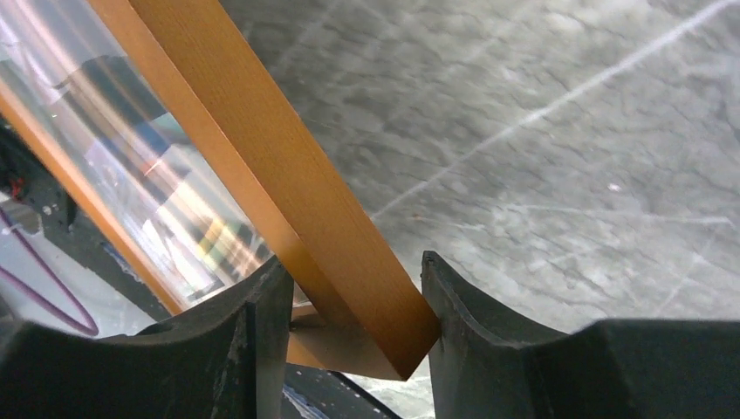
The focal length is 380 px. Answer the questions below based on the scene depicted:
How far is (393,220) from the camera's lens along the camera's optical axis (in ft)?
0.77

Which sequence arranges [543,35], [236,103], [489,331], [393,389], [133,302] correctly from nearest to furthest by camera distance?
[489,331]
[236,103]
[543,35]
[393,389]
[133,302]

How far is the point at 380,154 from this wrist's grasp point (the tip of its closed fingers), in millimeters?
86

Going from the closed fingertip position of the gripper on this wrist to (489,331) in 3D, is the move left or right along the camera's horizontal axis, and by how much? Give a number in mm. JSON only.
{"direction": "right", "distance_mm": 27}

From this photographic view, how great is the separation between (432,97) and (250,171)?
118 mm

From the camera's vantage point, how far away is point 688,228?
17.2 cm

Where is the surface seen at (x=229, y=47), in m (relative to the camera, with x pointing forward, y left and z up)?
(0.108, 0.043, 0.046)

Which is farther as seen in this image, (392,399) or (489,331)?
(392,399)

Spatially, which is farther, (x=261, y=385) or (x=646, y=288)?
(x=646, y=288)

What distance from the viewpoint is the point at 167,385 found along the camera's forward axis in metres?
0.05

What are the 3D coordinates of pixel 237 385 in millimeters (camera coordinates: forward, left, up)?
(74, 27, -35)

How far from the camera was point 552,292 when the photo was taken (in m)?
0.21

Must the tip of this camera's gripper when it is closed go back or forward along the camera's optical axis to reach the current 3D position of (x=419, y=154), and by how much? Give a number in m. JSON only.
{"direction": "forward", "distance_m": 0.060}

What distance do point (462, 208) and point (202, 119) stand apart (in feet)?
0.48

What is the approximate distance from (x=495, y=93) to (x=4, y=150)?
0.46m

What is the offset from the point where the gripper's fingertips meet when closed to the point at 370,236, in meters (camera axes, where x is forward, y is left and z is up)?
(-0.035, -0.004, 0.010)

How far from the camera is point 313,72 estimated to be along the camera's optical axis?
213 millimetres

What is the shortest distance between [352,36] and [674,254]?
0.631 ft

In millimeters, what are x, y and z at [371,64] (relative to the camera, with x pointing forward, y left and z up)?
(199, 3, 75)

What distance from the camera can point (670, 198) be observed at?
170 millimetres

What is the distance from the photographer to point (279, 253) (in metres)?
0.12

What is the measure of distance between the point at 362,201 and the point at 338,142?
0.04m

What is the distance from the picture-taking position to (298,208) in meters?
0.11

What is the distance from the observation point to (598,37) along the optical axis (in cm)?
15.5

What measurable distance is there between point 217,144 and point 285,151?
0.77 inches

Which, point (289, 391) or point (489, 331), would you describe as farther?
point (289, 391)

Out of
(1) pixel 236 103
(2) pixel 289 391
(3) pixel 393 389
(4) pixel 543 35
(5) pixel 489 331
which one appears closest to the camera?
(5) pixel 489 331
